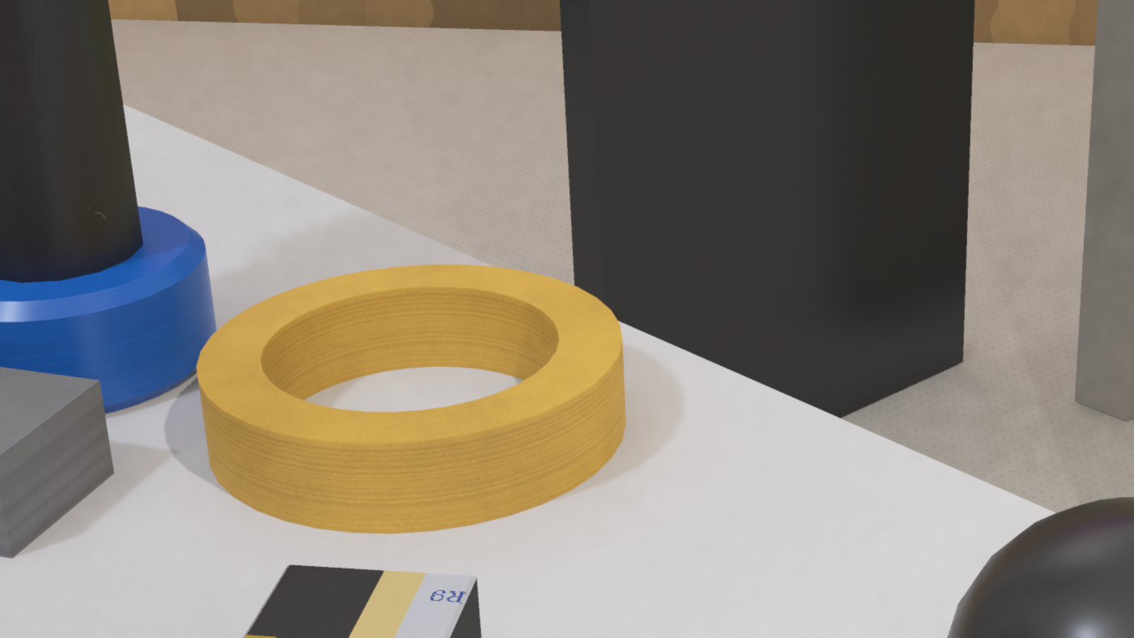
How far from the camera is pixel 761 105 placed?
2199 mm

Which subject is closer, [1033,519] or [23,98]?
[1033,519]

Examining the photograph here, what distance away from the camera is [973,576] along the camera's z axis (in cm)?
44.8

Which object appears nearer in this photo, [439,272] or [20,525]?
[20,525]

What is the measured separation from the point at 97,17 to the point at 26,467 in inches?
4.88

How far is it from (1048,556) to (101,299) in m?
0.28

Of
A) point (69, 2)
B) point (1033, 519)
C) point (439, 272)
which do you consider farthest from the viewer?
point (439, 272)

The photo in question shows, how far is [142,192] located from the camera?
0.70m

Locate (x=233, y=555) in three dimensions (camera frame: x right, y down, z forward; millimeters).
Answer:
(-78, 55, 473)

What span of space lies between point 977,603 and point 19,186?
0.966 feet

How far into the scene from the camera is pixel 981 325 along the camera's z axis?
2.67m

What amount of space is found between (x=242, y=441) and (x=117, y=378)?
69mm

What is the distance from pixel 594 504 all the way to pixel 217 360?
0.344 feet

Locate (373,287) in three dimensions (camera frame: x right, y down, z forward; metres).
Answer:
(-0.053, -0.009, 0.555)

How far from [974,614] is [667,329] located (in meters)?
1.86

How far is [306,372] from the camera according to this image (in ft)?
1.79

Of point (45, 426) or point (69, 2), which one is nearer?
point (45, 426)

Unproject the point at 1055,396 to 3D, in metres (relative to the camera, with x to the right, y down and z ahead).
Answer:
(0.594, 0.094, 2.473)

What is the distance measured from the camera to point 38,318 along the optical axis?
0.53m

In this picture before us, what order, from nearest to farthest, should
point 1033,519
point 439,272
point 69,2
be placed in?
point 1033,519 → point 69,2 → point 439,272

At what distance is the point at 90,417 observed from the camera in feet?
1.64

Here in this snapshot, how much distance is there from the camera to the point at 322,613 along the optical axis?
14.47 inches

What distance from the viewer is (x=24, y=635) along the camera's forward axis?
44.5 centimetres
